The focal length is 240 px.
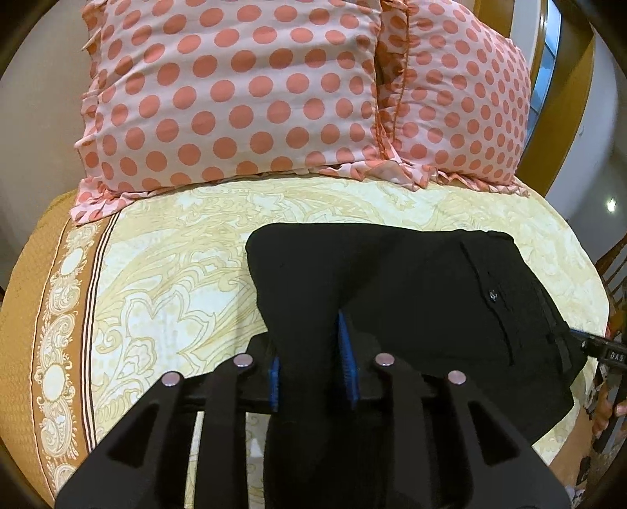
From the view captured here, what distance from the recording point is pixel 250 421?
0.412ft

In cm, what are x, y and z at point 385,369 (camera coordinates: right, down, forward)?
(2.5, 3.9, 7.4)

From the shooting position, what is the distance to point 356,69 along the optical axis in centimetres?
25.2

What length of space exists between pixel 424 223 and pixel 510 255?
4.73 inches

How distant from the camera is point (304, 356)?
105 mm

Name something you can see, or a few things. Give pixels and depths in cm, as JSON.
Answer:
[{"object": "black pants", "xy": [412, 297], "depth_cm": 16.7}, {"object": "yellow patterned bedspread", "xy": [164, 282], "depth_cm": 18.5}]

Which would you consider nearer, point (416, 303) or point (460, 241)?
point (416, 303)

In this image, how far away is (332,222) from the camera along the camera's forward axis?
0.848 feet

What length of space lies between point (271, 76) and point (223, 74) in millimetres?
56

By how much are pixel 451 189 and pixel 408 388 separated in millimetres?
391

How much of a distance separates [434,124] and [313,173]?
0.748ft

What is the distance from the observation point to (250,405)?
0.065 metres

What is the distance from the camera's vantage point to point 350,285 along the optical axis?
149mm

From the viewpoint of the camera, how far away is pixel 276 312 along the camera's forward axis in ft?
0.398

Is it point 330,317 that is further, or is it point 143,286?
point 143,286

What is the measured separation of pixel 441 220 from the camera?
28.9cm

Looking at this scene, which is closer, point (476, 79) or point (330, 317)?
point (330, 317)

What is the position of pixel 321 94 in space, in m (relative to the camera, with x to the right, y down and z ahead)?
(0.011, -0.202, 0.254)
